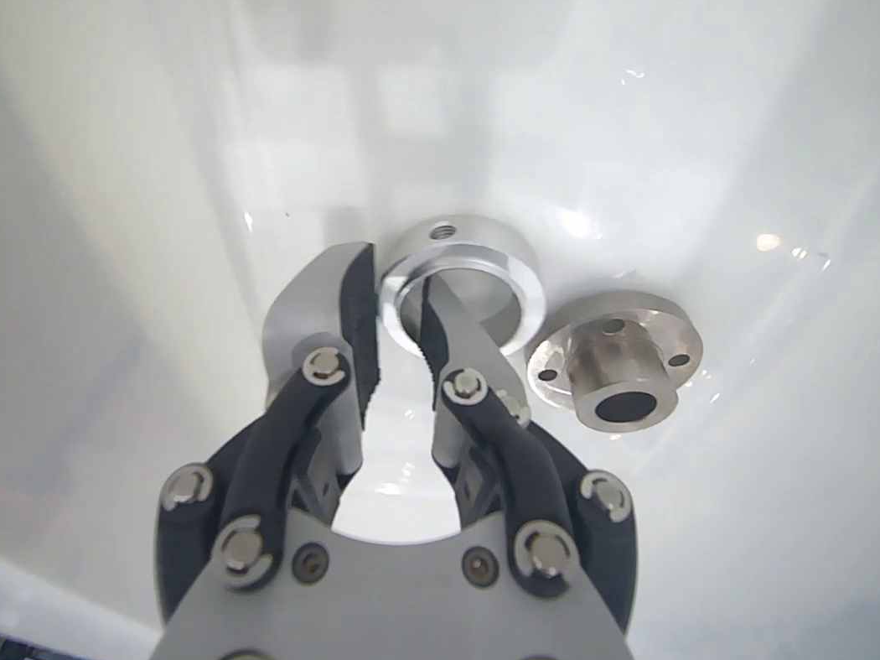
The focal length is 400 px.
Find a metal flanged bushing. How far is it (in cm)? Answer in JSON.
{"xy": [614, 357], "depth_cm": 12.1}
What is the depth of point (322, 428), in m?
0.082
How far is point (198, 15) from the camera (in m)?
0.088
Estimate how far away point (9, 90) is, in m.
0.102
